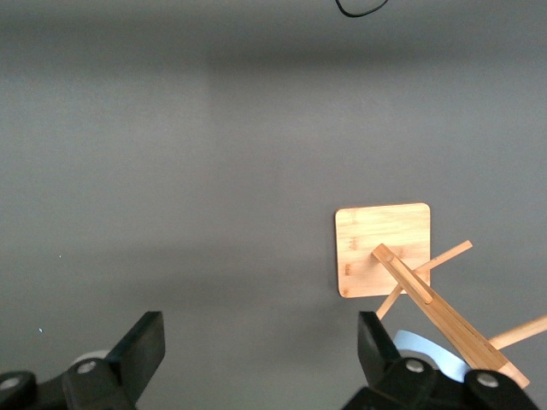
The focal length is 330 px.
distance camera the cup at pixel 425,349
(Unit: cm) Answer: approx. 32.7 cm
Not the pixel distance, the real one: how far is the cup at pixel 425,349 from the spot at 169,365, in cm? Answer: approx. 48.2 cm
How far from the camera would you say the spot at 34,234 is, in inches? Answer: approx. 22.9 in
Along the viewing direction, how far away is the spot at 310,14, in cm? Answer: approx. 52.3 cm
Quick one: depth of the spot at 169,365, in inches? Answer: approx. 24.4 in
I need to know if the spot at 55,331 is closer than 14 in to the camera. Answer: nope
